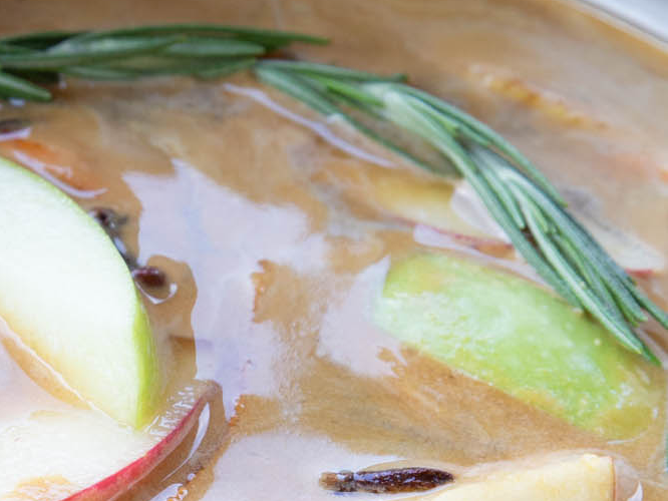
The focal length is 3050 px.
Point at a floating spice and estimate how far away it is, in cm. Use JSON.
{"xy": [384, 480], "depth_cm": 34.1}
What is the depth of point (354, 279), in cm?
37.0
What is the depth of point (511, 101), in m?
0.40
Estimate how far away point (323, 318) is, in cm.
36.4
